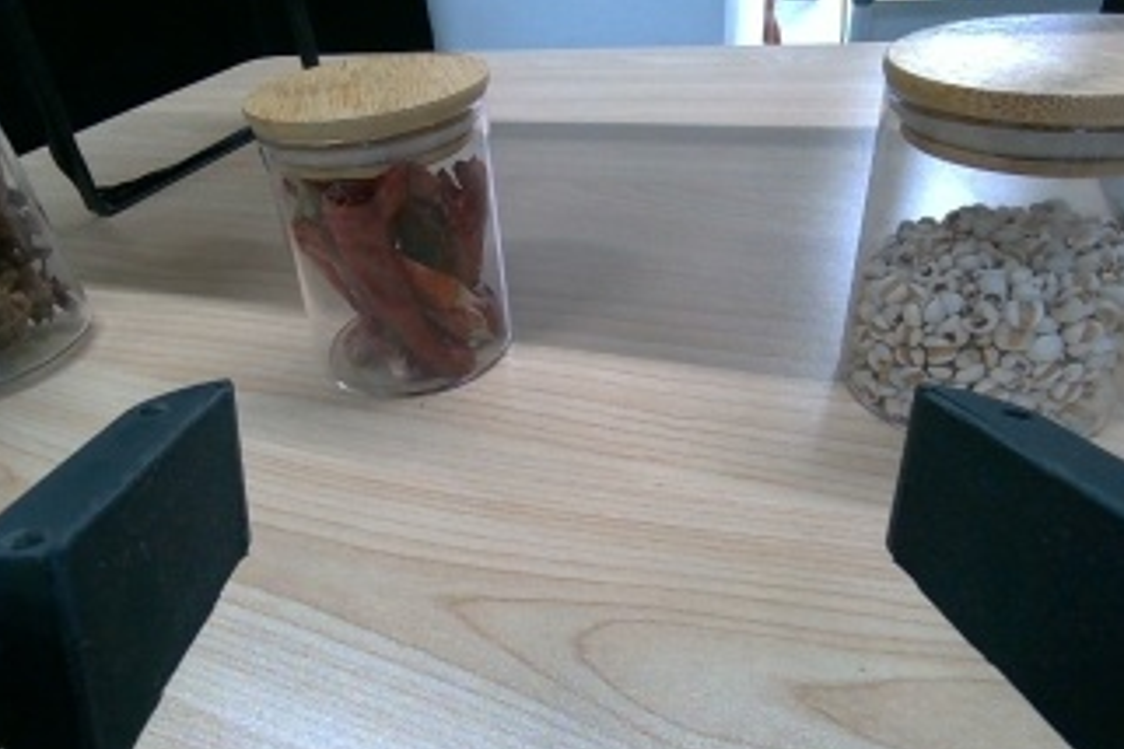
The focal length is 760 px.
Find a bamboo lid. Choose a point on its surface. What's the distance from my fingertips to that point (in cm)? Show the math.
Where the fingertips would meet: at (559, 419), depth: about 11.2 cm
Bamboo lid: at (362, 99), depth: about 22.0 cm
Ahead = object depth - fingertip depth = 22.0 - 11.2 = 10.8 cm
Right of the fingertips: about -4.8 cm
Down from the fingertips: about -8.6 cm
Total distance = sqrt(ahead^2 + right^2 + down^2) = sqrt(10.8^2 + (-4.8)^2 + (-8.6)^2) = 14.6 cm
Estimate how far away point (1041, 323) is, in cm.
18.2
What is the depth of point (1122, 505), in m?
0.07
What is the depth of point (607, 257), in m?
0.32
